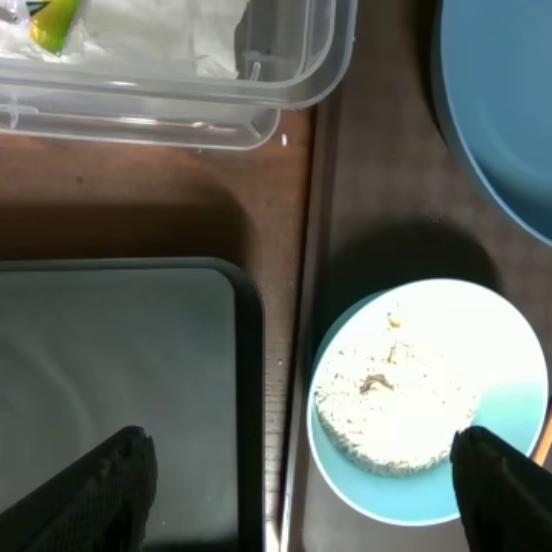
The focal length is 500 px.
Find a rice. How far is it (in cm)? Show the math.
Pixel: (394, 396)
Endpoints: (341, 452), (443, 350)
Apparent size = √((443 − 341)² + (452 − 350)²) = 144 px
Real size ≈ 7.7 cm
Depth = focal length × real size ÷ apparent size = 500 × 7.7 ÷ 144 = 26.7 cm
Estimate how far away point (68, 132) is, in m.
0.229
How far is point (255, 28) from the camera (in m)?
0.228
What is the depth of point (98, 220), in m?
0.238
